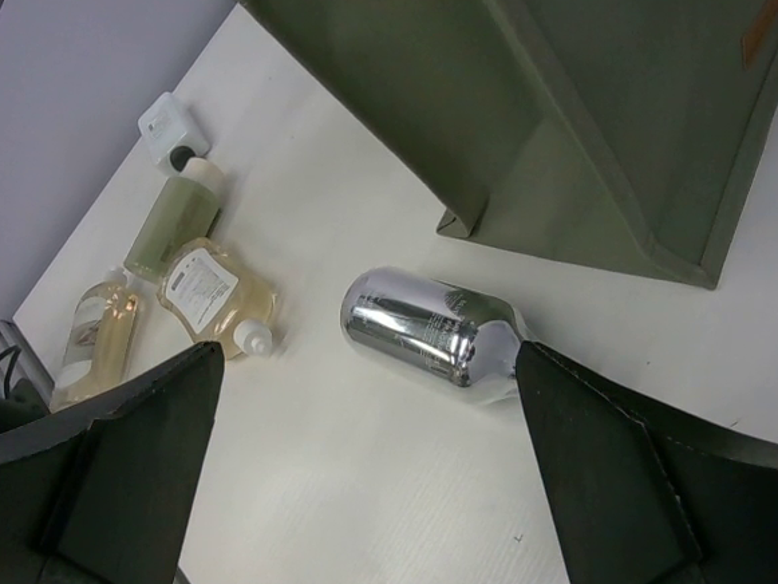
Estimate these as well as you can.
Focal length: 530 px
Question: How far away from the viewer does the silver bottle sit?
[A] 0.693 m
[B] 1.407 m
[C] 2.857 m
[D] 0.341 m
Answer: [D]

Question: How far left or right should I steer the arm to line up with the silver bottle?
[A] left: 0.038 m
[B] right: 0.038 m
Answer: [B]

